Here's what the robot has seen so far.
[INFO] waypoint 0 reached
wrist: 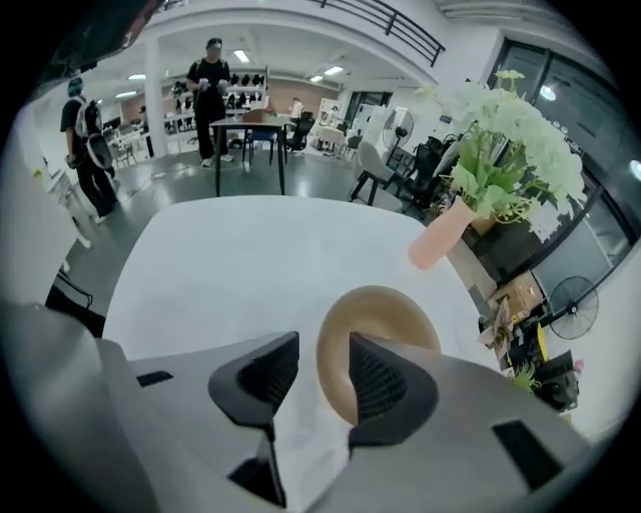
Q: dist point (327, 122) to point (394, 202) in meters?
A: 6.10
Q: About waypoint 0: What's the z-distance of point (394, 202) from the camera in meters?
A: 1.40
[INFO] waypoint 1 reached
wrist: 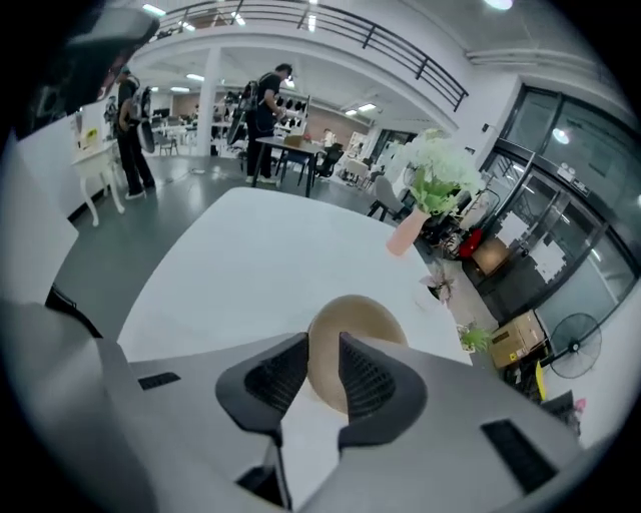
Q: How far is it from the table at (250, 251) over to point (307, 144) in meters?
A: 1.95
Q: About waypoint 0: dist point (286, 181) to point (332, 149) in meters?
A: 4.31
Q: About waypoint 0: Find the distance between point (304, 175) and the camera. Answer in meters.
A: 2.59
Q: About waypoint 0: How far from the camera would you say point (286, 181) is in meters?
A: 2.28
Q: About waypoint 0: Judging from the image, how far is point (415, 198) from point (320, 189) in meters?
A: 1.97
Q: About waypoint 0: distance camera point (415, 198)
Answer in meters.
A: 2.76
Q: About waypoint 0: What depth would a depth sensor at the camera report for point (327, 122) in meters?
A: 4.90
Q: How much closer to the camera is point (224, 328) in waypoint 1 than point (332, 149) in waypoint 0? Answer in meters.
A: 5.01
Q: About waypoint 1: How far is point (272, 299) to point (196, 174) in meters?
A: 3.50
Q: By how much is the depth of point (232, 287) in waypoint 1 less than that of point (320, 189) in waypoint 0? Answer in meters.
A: 2.16
